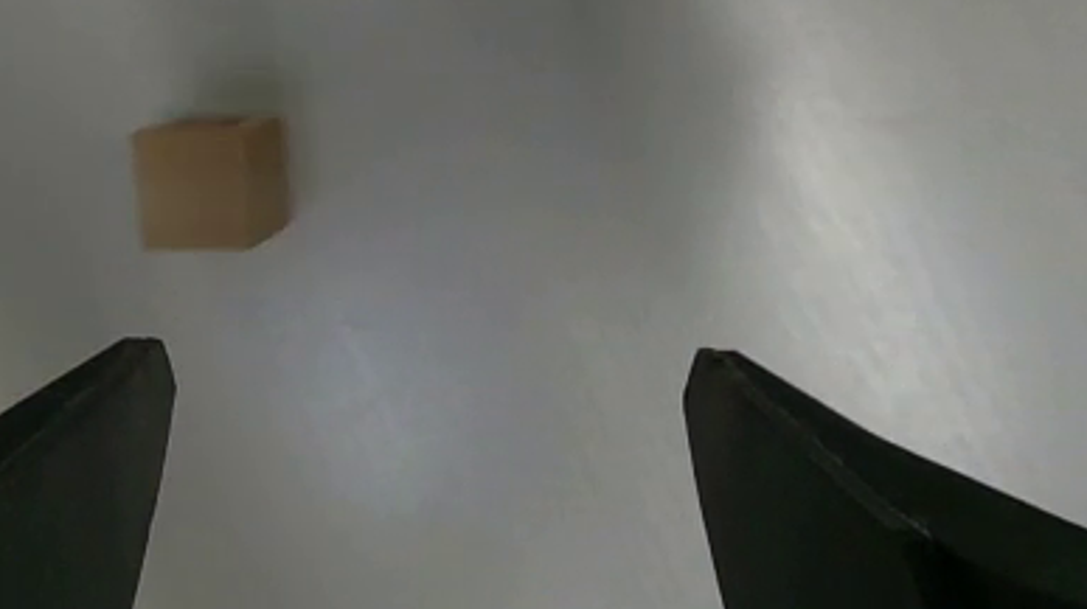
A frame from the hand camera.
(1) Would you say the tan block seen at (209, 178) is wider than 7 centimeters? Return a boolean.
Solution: false
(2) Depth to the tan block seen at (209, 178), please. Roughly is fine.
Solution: 11 inches
